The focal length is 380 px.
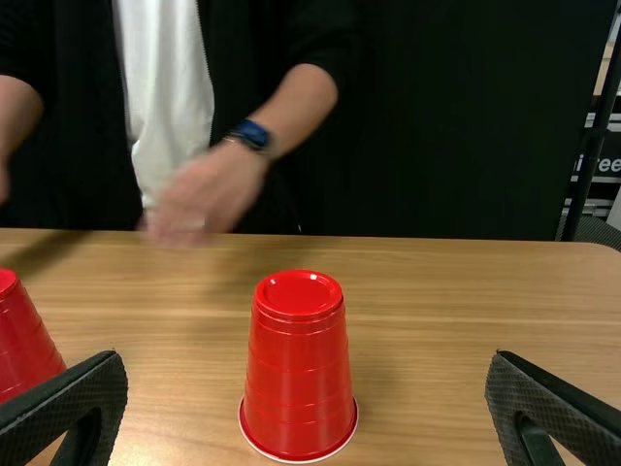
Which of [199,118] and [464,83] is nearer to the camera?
[199,118]

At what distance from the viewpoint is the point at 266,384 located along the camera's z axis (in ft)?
0.85

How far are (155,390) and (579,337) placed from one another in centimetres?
42.8

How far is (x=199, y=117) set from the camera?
611mm

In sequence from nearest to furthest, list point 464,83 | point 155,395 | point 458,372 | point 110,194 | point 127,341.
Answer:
point 155,395
point 458,372
point 127,341
point 110,194
point 464,83

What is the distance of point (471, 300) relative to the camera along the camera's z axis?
461mm

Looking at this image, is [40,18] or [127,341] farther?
[40,18]

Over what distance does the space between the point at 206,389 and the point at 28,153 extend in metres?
0.61

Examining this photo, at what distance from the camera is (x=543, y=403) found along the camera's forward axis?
7.2 cm

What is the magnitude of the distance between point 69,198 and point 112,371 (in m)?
0.74

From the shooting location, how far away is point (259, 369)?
0.26 meters

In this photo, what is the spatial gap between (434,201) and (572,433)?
2.666 ft

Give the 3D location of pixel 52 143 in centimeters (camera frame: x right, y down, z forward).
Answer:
(-44.7, -16.3, 66.3)

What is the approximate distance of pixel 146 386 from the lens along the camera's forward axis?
330 mm

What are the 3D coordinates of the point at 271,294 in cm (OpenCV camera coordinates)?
(-2.3, 4.2, 26.6)

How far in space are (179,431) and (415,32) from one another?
74.5cm

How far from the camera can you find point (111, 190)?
69.4cm

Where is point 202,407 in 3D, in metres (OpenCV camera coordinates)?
(-0.084, 0.143, 0.310)

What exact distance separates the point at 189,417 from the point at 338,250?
344 mm

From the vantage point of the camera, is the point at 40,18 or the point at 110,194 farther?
the point at 110,194

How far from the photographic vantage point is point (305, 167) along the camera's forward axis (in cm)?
75.6

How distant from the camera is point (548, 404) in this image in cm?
7.0

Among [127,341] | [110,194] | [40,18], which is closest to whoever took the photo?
[127,341]
